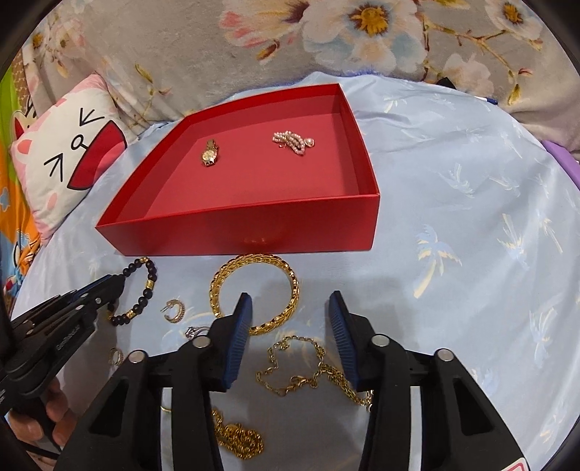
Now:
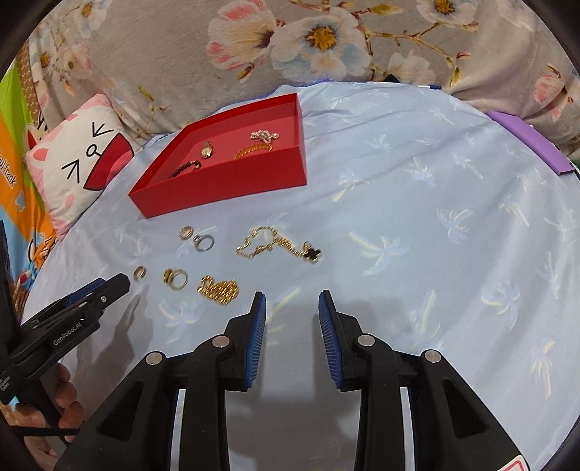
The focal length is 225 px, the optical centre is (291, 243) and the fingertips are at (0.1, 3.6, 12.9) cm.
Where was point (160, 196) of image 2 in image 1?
[134, 235]
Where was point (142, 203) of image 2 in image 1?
[113, 239]
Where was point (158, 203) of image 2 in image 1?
[132, 242]
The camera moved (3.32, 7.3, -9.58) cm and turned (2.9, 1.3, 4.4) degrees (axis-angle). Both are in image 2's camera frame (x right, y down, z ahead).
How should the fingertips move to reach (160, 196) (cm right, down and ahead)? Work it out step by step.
In image 1: (134, 235)
Lens distortion: too large to triangulate
Depth ≈ 25.1 cm
Right of the camera ≈ -16.9 cm
Down from the camera ≈ -6.1 cm
Offset = (right, down, depth) − fingertips = (-16.9, -6.1, 25.1) − (0.1, 3.6, 12.9) = (-17.0, -9.7, 12.2) cm
Between the fingers? no
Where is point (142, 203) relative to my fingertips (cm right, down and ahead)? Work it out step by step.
In image 1: (113, 239)
Lens distortion: too large to triangulate
Depth ≈ 25.8 cm
Right of the camera ≈ -20.6 cm
Down from the camera ≈ -5.6 cm
Offset = (right, down, depth) − fingertips = (-20.6, -5.6, 25.8) − (0.1, 3.6, 12.9) = (-20.7, -9.2, 12.9) cm
Between the fingers? no
